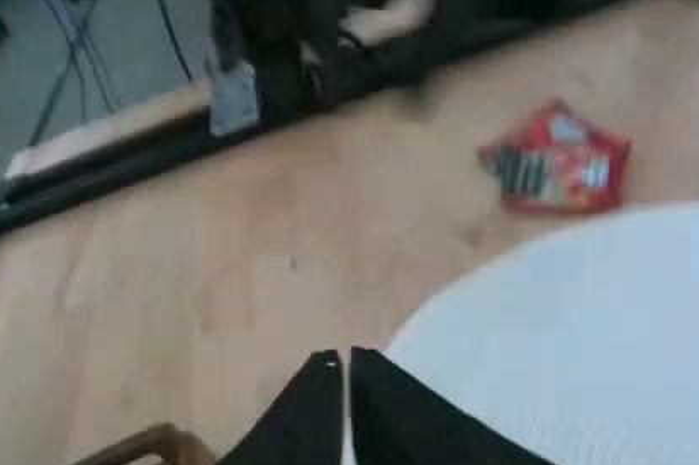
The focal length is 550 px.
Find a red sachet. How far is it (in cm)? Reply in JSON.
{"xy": [555, 170], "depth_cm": 37.0}
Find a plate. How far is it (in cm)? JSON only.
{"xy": [623, 330], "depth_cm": 29.1}
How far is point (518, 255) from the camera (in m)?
0.345
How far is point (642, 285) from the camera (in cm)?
30.3
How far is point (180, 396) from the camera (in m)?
0.369
